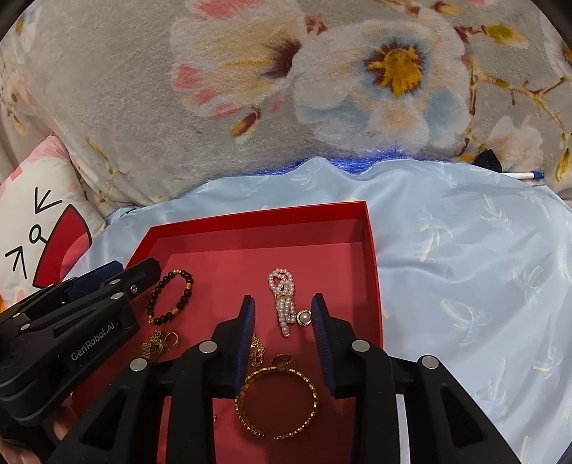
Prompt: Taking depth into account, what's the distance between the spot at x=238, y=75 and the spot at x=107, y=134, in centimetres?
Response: Looks like 25.2 centimetres.

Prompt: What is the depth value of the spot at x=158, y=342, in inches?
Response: Maybe 7.1 inches.

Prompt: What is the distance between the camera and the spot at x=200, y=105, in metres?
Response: Roughly 0.255 metres.

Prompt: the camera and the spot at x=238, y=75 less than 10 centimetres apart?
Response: no

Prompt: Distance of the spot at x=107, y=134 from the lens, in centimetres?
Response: I'd say 28.2 centimetres.

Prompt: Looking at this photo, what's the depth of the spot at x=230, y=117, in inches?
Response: The spot at x=230, y=117 sits about 10.6 inches away.

